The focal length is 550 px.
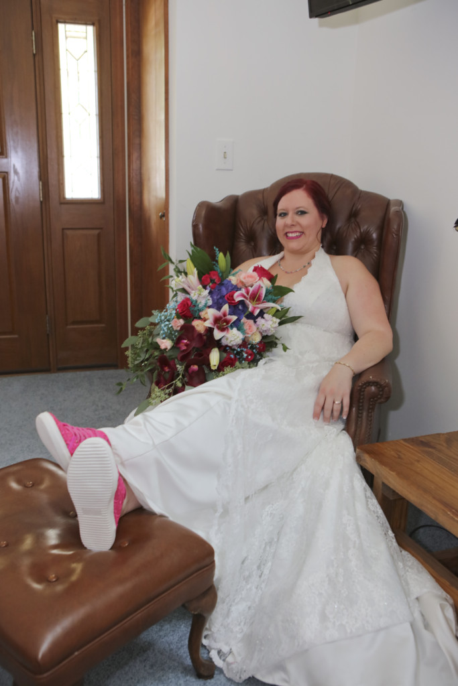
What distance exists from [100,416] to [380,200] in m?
1.78

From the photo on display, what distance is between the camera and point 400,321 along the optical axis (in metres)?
2.44

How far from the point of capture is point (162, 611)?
113cm

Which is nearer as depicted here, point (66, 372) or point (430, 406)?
point (430, 406)

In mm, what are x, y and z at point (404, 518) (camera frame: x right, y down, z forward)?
(506, 505, 1580)

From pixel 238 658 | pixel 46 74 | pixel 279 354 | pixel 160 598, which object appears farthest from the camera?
pixel 46 74

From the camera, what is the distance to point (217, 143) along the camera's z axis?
2.58 m

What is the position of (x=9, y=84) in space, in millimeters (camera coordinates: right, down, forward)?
(-1275, -1507, 3193)

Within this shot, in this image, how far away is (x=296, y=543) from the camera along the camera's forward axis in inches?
56.9

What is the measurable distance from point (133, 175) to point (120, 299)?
0.79 m

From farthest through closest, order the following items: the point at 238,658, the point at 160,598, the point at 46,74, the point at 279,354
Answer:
the point at 46,74, the point at 279,354, the point at 238,658, the point at 160,598

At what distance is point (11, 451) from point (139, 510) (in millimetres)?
1371

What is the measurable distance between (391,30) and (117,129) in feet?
5.62

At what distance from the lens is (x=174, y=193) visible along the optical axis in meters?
2.62

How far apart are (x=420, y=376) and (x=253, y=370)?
3.25ft

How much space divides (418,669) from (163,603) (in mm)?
592

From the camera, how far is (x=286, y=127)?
8.73 feet

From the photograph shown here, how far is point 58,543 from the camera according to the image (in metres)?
1.21

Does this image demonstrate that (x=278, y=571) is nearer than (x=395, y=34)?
Yes

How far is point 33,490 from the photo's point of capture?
1410mm

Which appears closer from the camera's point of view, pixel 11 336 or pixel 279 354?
pixel 279 354

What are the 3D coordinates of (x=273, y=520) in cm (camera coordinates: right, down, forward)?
(12, 49, 151)

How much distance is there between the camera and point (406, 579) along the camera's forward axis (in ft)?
4.61
